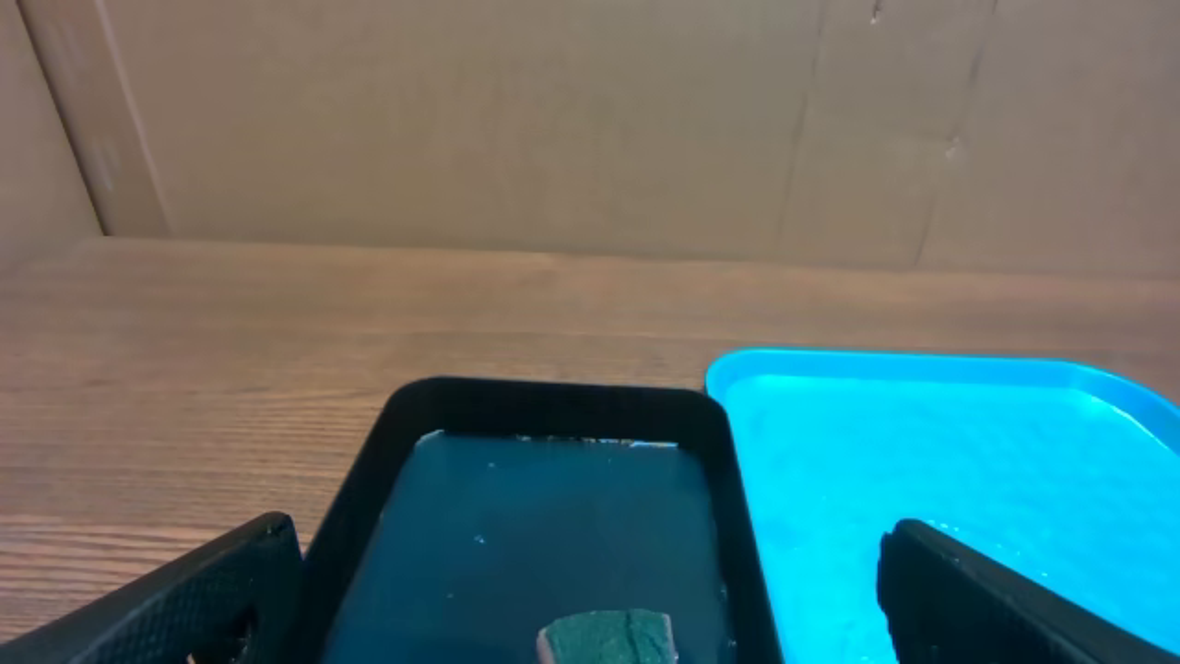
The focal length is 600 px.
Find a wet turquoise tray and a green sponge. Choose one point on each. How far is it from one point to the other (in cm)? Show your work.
Wet turquoise tray: at (1014, 450), depth ≈ 36.2 cm
Green sponge: at (600, 637), depth ≈ 22.3 cm
Gap across the image ≈ 25.8 cm
Depth gap = 36.2 − 22.3 = 13.9 cm
Distance = √(gap across the image² + depth gap²) = √(25.8² + 13.9²) = 29.3 cm
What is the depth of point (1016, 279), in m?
0.58
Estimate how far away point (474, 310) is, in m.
0.50
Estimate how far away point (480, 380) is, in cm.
34.7
